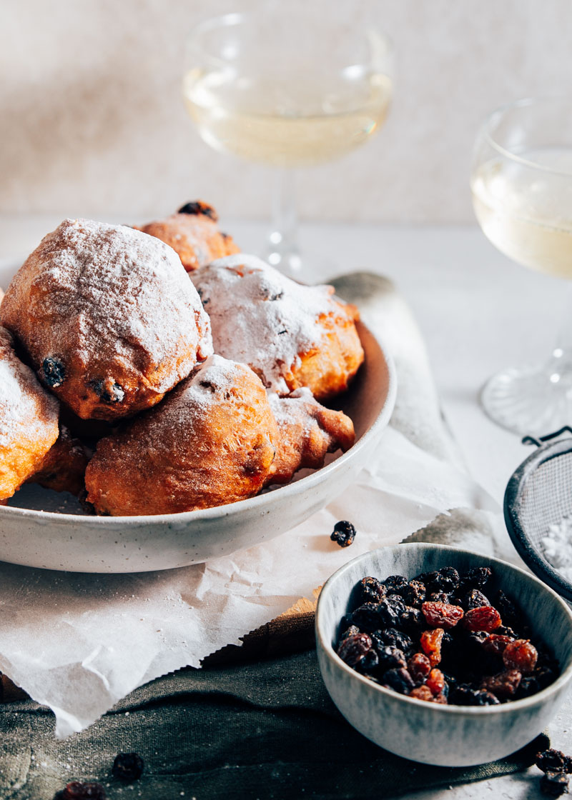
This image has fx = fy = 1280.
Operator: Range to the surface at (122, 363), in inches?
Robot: Roughly 16.7 in
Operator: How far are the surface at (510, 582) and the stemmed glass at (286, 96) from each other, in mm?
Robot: Roughly 393 mm
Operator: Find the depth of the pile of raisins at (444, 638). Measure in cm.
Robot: Roughly 41.5 cm
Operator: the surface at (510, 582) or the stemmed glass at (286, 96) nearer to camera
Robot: The surface at (510, 582)
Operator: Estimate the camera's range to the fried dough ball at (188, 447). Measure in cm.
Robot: Roughly 43.2 cm
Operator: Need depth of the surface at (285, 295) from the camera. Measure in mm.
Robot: Roughly 489 mm
